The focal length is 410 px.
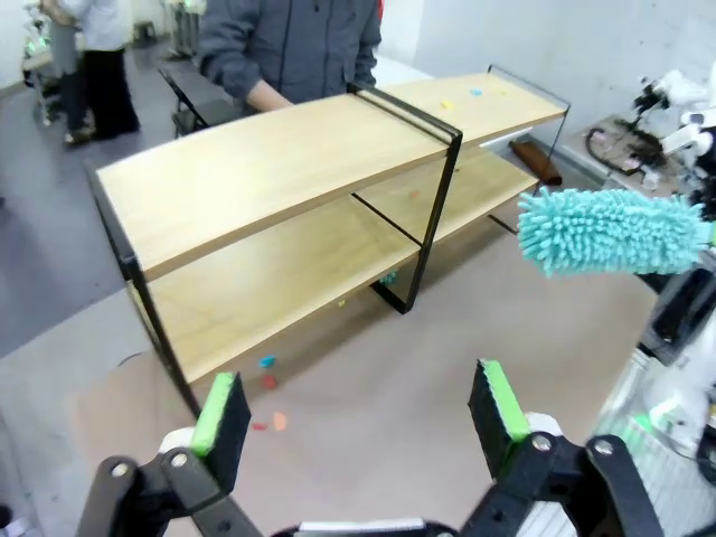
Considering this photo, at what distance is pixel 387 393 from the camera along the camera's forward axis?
0.623m

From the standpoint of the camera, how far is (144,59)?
164.02 inches

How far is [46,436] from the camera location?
3.732 ft

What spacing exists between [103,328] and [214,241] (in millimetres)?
1554

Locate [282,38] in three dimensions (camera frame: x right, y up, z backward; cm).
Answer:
(-17.8, 55.7, -83.6)

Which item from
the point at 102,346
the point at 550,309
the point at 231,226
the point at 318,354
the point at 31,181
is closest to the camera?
the point at 231,226

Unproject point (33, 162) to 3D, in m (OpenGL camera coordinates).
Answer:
(-2.693, 0.927, -2.498)

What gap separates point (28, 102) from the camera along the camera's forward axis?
331.8cm

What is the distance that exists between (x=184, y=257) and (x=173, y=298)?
0.207 m

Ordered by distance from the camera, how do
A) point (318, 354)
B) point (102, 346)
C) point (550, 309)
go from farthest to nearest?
point (102, 346) > point (550, 309) > point (318, 354)

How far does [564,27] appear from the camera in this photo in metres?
2.363

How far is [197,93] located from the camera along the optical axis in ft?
10.339

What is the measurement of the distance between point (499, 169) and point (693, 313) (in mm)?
1837

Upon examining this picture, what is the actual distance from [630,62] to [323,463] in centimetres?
323.7

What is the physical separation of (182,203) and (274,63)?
67.7 cm

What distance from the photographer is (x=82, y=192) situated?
89.59 inches

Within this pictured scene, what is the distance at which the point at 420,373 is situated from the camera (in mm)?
654

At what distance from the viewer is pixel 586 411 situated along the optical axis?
2.036 ft

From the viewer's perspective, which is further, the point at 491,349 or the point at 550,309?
the point at 550,309

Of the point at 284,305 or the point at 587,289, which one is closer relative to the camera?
the point at 284,305

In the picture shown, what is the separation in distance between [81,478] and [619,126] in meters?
3.210

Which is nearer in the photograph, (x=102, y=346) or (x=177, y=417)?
(x=177, y=417)

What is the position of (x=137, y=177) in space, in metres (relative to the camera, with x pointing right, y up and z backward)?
(-0.240, 0.106, -0.388)
